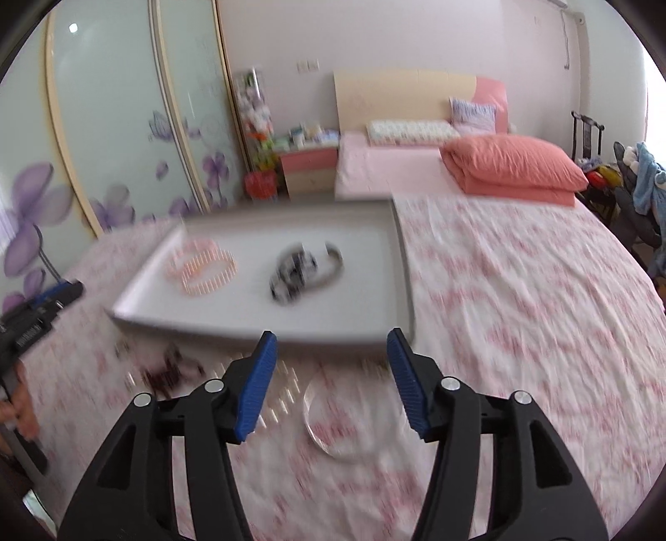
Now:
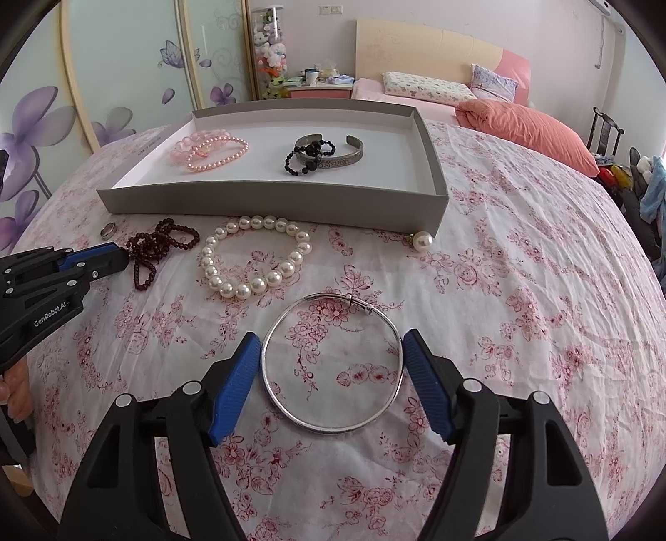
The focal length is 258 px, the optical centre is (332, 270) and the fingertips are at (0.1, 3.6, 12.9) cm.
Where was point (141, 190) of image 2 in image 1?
[145, 323]
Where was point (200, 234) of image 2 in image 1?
[203, 367]
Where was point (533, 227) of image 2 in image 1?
[513, 314]
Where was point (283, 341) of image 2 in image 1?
[283, 466]
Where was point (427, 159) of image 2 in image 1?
[403, 273]
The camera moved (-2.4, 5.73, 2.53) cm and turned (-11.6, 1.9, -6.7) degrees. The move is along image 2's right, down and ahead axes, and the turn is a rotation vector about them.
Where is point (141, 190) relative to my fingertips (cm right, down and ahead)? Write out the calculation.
Same point in image 1: (145, 323)
Lens distortion: too large to triangulate
Depth ≈ 16.4 cm
Right of the camera ≈ -16.0 cm
Down from the camera ≈ -6.7 cm
From the fingertips = (right, down, depth) − fingertips = (-16.0, -6.7, 16.4) − (0.1, 3.6, 12.9) = (-16.1, -10.3, 3.5) cm
If I closed now, would that point be between the fingertips? no
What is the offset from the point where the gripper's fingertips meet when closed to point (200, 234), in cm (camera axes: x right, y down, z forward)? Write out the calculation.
Same point in image 1: (203, 367)
Lens distortion: too large to triangulate
Depth ≈ 17.1 cm
Right of the camera ≈ -9.8 cm
Down from the camera ≈ -2.7 cm
From the fingertips = (right, down, depth) − fingertips = (-9.8, -2.7, 17.1) − (0.1, 3.6, 12.9) = (-9.9, -6.3, 4.2) cm
If I closed now, would that point be between the fingertips? no
